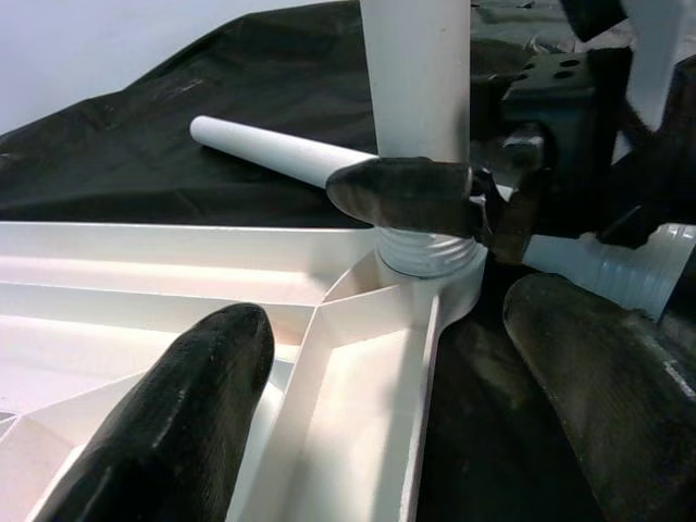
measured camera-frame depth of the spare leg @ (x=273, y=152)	31.6 cm
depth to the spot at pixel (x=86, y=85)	48.2 cm
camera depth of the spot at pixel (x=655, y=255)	16.3 cm
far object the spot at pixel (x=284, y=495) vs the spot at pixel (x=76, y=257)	the spot at pixel (x=76, y=257)
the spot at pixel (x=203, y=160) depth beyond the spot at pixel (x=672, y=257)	20.5 cm
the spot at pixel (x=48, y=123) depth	43.3 cm
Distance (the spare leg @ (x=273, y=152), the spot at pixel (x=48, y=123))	27.8 cm
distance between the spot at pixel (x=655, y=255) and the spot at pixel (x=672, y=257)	0.5 cm
